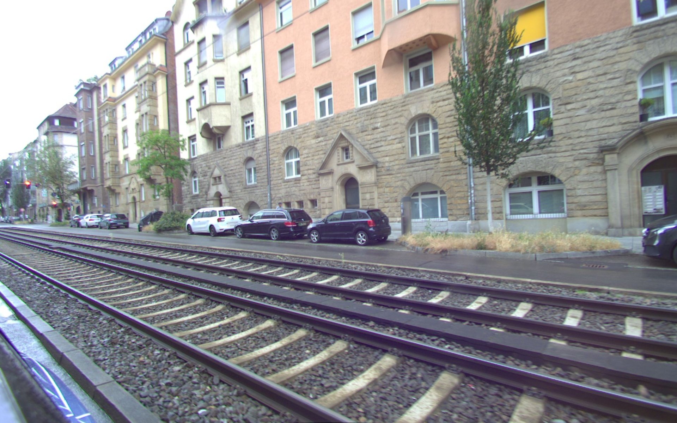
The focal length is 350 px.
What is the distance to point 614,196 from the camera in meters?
12.0

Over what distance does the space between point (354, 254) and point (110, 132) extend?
43317 mm

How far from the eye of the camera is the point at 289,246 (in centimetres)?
1470

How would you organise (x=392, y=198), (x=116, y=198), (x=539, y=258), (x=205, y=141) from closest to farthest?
1. (x=539, y=258)
2. (x=392, y=198)
3. (x=205, y=141)
4. (x=116, y=198)

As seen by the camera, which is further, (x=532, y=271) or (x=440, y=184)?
(x=440, y=184)

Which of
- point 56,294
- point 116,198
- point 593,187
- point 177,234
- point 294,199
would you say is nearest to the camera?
point 56,294

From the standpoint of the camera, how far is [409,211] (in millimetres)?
14813

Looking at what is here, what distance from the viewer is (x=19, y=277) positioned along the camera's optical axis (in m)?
9.15

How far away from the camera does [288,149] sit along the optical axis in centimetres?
2323

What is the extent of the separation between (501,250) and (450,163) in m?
6.50

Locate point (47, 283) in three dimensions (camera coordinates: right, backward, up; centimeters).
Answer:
(-662, -815, -164)

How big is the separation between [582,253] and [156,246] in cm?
1631

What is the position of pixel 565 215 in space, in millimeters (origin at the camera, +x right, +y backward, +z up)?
(8943, -13541, -197)

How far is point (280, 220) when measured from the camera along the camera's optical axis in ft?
54.4

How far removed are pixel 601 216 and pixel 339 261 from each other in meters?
9.89

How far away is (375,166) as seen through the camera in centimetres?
1846

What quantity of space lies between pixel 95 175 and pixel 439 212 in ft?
166

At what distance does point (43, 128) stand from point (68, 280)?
82639mm

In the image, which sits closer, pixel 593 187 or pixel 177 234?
pixel 593 187

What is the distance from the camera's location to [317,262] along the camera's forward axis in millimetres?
9550

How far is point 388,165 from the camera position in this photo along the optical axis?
1808 cm

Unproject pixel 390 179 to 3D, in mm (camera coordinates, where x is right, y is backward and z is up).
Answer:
(2939, -18056, 1535)
